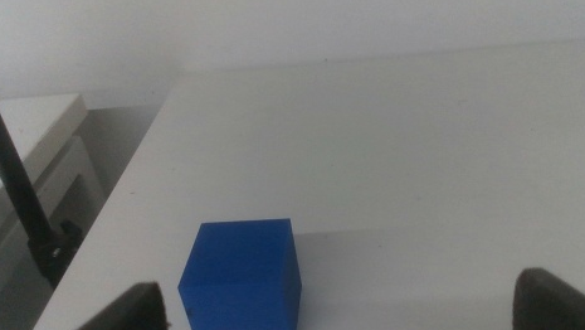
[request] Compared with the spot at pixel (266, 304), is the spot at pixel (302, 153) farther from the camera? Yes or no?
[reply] yes
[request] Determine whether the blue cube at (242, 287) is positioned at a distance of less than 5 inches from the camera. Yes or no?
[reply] no
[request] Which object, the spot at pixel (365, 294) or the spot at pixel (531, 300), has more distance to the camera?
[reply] spot at pixel (365, 294)
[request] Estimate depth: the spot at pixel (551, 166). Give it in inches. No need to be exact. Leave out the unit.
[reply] 15
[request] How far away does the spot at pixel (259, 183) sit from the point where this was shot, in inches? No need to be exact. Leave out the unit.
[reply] 17
